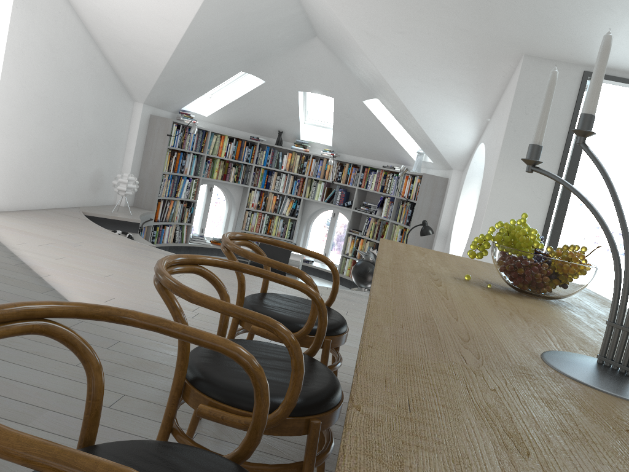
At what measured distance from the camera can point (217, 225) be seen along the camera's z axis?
2853cm

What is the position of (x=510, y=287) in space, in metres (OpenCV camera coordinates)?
(0.73, 0.25, 2.04)

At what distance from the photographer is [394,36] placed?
196 inches

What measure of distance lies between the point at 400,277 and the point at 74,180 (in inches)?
232

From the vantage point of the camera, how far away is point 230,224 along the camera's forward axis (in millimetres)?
9721

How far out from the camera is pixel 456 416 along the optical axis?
0.69m

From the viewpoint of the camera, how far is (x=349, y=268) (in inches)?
357

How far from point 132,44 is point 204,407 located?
578 centimetres

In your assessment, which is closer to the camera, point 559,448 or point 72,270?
point 559,448

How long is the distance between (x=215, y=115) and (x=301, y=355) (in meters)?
8.00

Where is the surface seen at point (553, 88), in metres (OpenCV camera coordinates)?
(0.55, -0.30, 1.24)

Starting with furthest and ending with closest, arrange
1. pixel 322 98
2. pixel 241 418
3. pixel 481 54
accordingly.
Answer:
pixel 322 98
pixel 481 54
pixel 241 418

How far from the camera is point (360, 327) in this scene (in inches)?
161

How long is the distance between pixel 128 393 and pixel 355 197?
23.1 feet

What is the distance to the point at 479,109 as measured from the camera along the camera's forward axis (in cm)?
570

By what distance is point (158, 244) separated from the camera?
829 centimetres

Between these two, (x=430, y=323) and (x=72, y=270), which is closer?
(x=430, y=323)

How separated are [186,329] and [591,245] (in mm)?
20590

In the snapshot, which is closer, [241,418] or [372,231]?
[241,418]

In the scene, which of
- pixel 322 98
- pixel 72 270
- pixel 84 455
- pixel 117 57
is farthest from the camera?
pixel 322 98

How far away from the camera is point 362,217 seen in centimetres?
932

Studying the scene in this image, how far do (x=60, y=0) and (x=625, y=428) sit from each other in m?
6.28

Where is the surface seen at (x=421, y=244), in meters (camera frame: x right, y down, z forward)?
(1.46, 0.34, 7.45)
